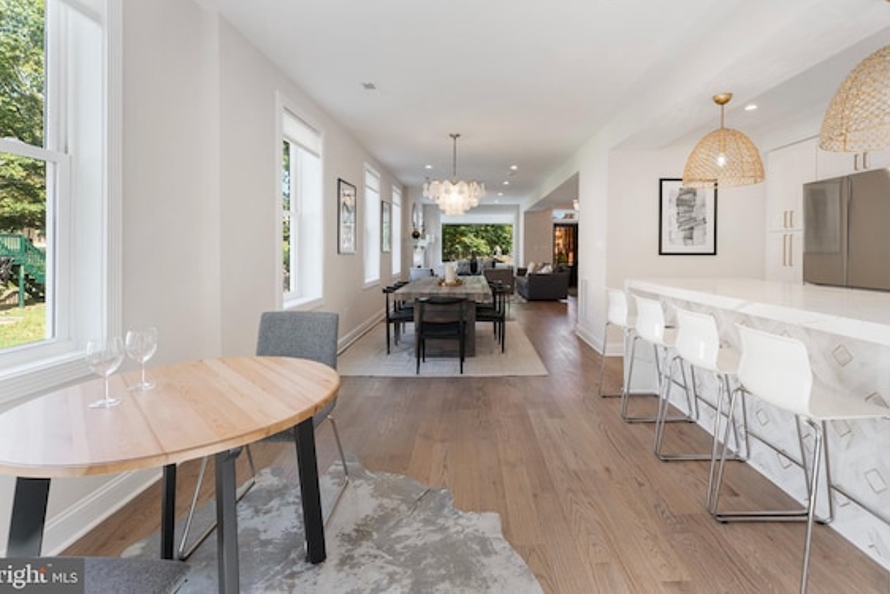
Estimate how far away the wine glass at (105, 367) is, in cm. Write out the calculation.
Endpoints: (104, 340), (109, 407)
Real span ≈ 20.2 cm
Apparent span = √((109 − 104)² + (407 − 340)²) = 67 px
Focal length ≈ 430 px
Depth = focal length × real span ÷ apparent span = 430 × 20.2 ÷ 67 = 129.6 cm
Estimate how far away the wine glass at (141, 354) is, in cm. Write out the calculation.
Endpoints: (141, 329), (141, 390)
Real span ≈ 20.0 cm
Apparent span = 390 − 329 = 61 px
Depth = focal length × real span ÷ apparent span = 430 × 20.0 ÷ 61 = 141.0 cm
